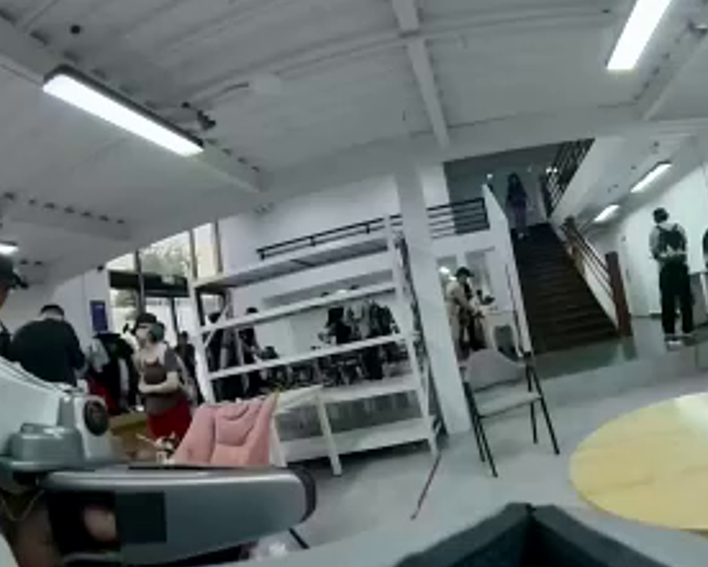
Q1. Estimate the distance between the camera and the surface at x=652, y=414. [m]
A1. 0.73

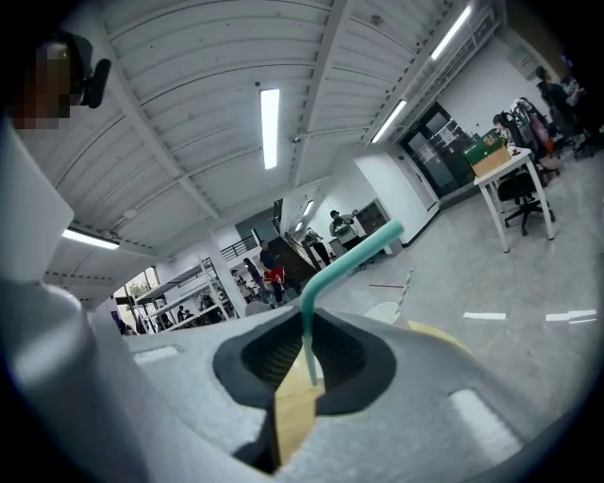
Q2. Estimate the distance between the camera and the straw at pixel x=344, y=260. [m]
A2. 0.08

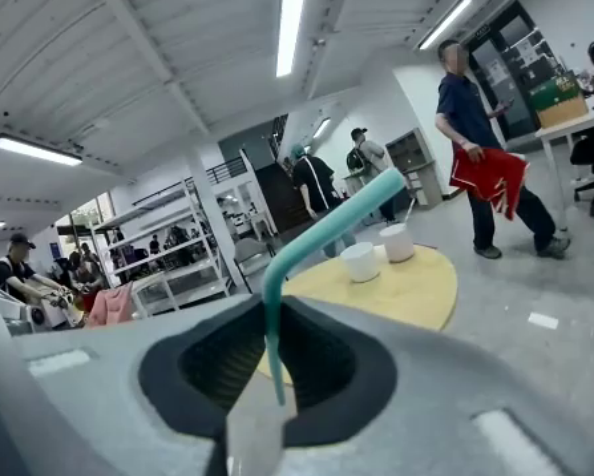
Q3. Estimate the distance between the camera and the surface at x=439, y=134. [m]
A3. 2.99

